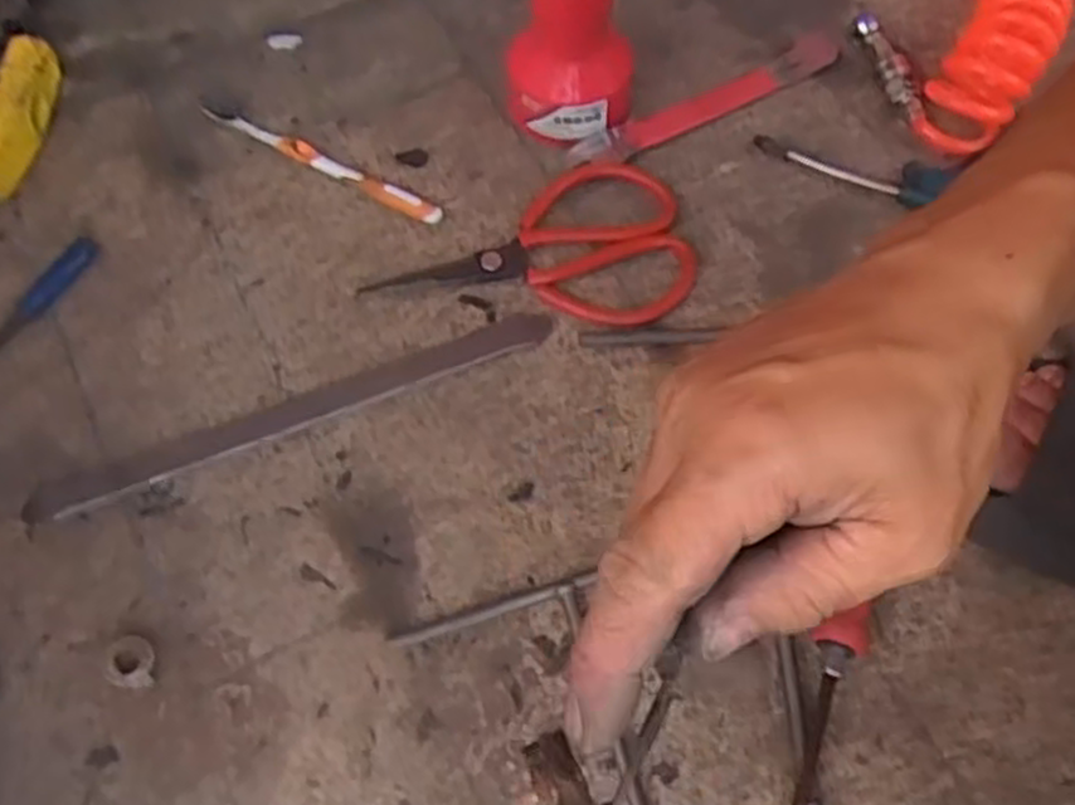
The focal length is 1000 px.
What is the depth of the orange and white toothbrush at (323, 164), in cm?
61.1
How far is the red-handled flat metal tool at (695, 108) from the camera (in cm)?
64.0
